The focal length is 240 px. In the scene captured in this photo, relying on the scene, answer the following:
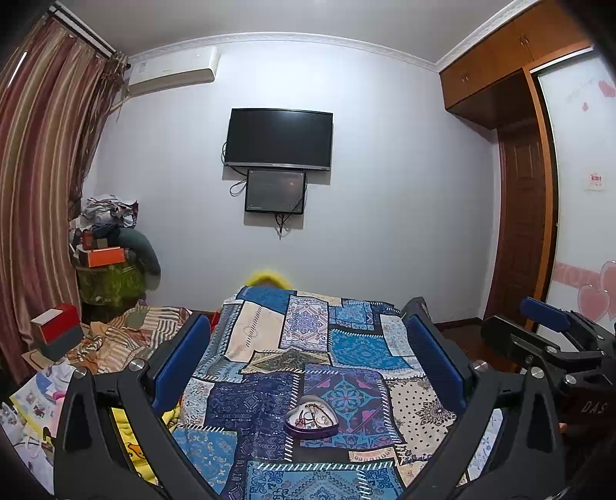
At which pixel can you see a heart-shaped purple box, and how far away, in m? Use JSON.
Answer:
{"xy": [311, 421], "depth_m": 0.349}

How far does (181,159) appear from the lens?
148.1cm

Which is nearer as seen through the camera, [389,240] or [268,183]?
[268,183]

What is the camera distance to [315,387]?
0.46m

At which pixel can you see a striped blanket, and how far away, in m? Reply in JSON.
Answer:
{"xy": [130, 334], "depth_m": 0.783}

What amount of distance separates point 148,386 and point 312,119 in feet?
5.55

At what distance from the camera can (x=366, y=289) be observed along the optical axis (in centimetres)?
174.4

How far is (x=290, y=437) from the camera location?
32.0 cm

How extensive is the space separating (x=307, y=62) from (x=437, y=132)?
4.014 ft

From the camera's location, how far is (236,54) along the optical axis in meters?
1.39

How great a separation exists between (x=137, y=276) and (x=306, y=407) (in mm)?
1616

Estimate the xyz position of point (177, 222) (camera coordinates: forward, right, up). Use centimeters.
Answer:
(154.0, -96.8, 18.3)

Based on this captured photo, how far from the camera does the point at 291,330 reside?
825 mm

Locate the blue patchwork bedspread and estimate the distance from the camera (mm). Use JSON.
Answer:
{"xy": [346, 346], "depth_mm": 777}

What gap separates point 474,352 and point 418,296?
2.430 feet

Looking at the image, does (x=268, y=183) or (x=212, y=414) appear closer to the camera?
(x=212, y=414)

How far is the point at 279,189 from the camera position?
151.1 cm

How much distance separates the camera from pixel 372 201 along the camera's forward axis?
1651 millimetres

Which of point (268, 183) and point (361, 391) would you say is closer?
point (361, 391)

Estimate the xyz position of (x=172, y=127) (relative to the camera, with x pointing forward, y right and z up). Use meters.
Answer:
(1.435, -1.057, 0.935)
